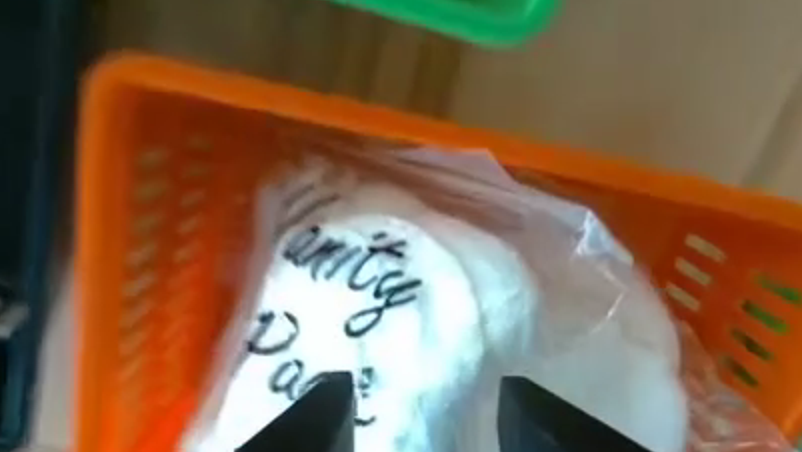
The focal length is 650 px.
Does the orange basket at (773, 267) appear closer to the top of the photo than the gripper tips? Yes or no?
Yes.

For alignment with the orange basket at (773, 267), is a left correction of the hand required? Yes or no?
No.

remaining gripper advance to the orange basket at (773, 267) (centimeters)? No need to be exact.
3 centimeters.

